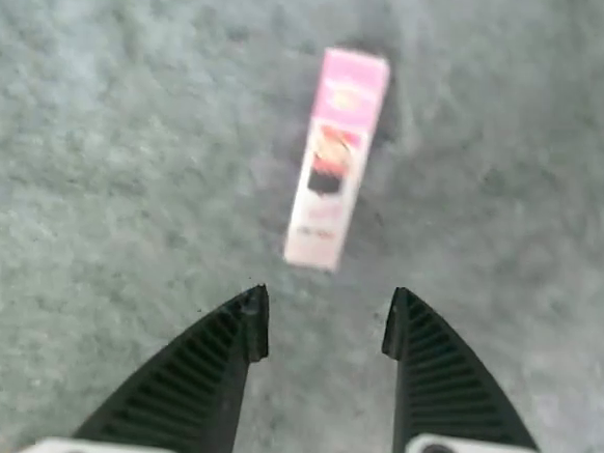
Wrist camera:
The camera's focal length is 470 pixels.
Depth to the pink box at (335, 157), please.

Around 129 mm.

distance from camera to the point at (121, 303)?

Around 163 mm.

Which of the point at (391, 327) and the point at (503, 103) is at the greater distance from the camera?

The point at (503, 103).

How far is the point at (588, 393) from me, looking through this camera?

Around 183 mm.

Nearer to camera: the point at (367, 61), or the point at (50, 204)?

The point at (367, 61).

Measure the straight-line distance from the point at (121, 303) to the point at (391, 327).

Around 96 mm.

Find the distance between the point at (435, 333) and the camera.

Around 110 mm.

